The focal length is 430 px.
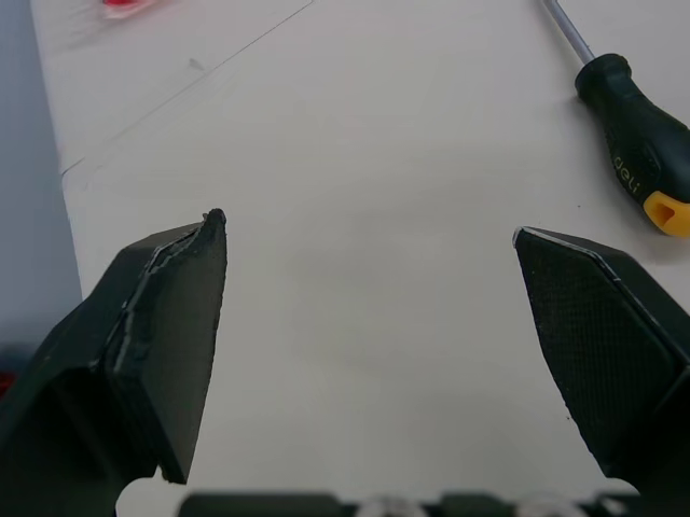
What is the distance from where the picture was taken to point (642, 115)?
0.587 ft

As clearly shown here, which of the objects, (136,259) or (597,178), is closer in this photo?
(136,259)

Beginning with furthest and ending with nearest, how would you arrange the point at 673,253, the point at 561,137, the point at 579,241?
the point at 561,137, the point at 673,253, the point at 579,241

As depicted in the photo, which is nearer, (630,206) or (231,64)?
(630,206)

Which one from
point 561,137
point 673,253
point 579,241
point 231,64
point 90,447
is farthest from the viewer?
point 231,64

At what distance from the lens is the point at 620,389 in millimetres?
64

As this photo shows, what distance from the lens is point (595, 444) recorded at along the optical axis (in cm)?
6.9

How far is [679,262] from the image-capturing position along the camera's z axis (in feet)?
0.521

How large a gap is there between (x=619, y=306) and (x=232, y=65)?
1.183 feet

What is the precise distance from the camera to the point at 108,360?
0.177ft

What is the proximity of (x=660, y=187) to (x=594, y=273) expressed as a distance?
0.128m

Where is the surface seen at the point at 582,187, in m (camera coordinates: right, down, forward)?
(0.103, -0.030, 0.182)

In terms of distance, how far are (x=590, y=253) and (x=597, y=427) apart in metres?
0.029

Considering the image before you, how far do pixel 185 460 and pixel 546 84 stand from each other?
0.776ft

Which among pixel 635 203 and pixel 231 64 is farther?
pixel 231 64

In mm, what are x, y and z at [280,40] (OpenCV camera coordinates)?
(-52, -181, 350)

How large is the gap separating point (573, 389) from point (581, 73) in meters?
0.192

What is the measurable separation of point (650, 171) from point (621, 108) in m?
0.038

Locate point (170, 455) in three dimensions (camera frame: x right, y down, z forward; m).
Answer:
(-0.026, 0.030, 0.063)

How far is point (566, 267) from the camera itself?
0.257 feet

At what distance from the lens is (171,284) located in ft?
0.216

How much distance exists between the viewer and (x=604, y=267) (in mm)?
69

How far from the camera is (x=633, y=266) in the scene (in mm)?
69
